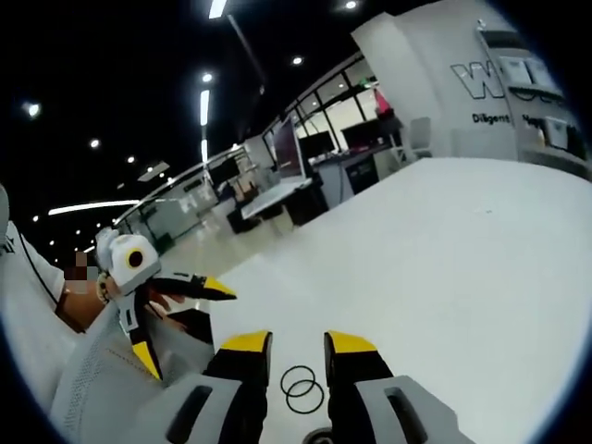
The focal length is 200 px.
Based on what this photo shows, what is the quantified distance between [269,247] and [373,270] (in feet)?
1.11

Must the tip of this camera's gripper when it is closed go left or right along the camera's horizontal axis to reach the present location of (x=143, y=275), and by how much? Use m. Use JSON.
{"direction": "left", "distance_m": 0.210}

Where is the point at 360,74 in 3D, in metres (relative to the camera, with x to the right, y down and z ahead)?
(1.054, -2.752, 2.370)

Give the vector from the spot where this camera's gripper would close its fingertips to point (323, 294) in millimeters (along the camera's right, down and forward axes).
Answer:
(37, 36, 186)

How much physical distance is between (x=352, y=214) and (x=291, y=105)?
4.64 m

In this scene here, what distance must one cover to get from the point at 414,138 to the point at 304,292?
228.6 centimetres

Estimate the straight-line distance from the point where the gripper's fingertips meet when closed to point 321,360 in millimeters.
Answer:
120

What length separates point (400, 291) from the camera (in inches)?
9.65

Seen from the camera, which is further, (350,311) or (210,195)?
(210,195)

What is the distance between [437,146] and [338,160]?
1.16m

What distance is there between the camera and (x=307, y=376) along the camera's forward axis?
186mm

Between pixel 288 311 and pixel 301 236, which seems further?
pixel 301 236

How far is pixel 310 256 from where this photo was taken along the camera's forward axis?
17.28 inches

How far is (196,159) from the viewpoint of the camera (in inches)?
170.71

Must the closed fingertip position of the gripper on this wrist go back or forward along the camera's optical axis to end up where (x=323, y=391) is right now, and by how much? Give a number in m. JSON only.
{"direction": "forward", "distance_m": 0.036}

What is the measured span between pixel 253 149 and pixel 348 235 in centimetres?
515.4

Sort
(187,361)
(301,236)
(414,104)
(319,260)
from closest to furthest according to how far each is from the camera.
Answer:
(187,361) → (319,260) → (301,236) → (414,104)

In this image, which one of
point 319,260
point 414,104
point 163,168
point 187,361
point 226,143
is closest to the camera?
point 187,361

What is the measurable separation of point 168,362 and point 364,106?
3784mm

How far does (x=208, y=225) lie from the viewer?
4741mm

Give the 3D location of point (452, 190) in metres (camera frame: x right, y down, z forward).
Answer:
(0.452, -0.133, 0.431)

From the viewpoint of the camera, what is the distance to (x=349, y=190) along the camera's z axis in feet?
7.02

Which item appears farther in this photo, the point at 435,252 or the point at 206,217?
the point at 206,217

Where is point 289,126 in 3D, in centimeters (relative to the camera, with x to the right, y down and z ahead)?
(-3.3, -38.6, 61.5)

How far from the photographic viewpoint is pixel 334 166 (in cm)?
202.9

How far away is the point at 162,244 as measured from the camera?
4326mm

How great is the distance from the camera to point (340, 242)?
0.44m
